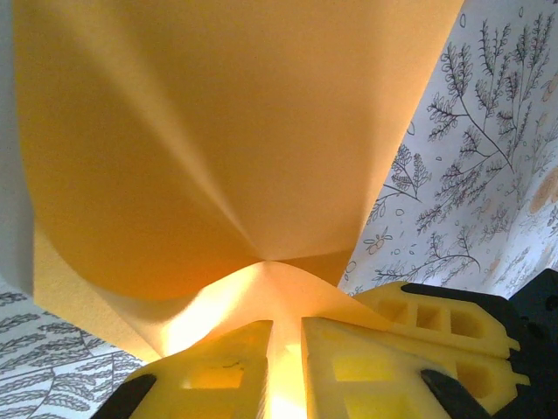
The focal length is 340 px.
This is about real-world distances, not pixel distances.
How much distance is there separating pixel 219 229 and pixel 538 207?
0.902 feet

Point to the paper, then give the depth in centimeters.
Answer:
(218, 157), 8.1 centimeters

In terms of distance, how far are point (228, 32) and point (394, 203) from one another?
93 millimetres

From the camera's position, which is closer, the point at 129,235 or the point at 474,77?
the point at 129,235

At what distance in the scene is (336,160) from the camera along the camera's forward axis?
0.104 metres

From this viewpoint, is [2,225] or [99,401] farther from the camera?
[99,401]

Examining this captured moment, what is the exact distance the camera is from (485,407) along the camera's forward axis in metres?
0.091

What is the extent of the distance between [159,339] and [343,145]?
3.05 inches

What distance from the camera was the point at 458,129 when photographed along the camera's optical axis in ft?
0.457

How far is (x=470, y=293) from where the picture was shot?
123 mm

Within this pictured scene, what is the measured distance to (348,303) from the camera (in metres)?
0.102

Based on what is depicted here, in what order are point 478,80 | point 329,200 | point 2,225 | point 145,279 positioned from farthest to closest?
1. point 478,80
2. point 329,200
3. point 145,279
4. point 2,225

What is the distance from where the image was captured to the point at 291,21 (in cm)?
7.6

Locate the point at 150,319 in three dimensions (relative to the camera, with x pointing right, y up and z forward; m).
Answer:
(-0.034, -0.029, 0.091)

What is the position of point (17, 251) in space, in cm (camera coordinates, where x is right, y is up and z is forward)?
(-5.1, -0.8, 6.6)

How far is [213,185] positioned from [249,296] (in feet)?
0.130

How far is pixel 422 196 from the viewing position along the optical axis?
0.147m

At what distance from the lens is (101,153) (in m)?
0.066
